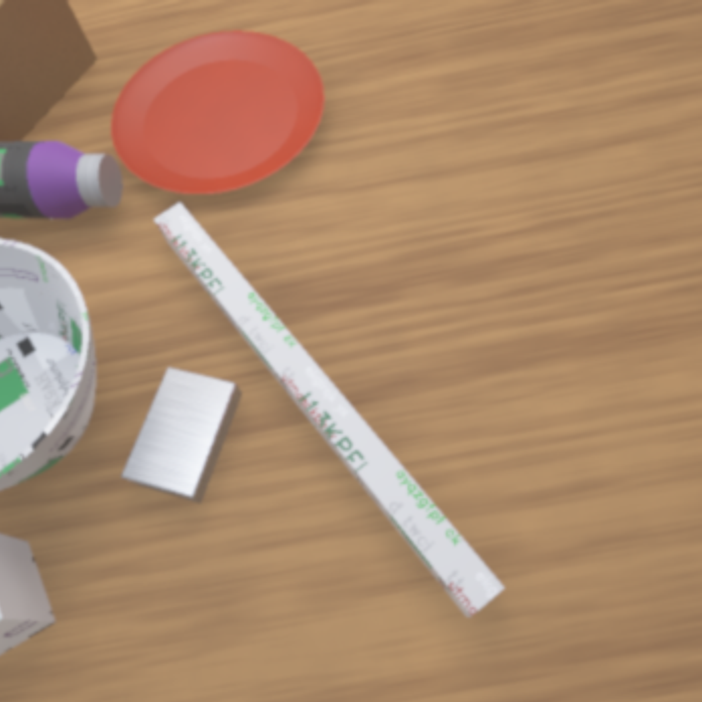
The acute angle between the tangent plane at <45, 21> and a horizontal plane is 90°.
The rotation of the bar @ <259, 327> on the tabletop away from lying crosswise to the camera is 52°.
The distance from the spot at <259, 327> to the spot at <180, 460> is 7.9 cm.
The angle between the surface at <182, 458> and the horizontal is 0°.
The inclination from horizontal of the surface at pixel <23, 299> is 65°.
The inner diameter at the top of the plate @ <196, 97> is 13.9 cm.
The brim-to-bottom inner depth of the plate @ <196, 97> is 0.8 cm.
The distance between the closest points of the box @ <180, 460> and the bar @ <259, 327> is 1.9 cm.
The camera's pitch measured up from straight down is 27°.
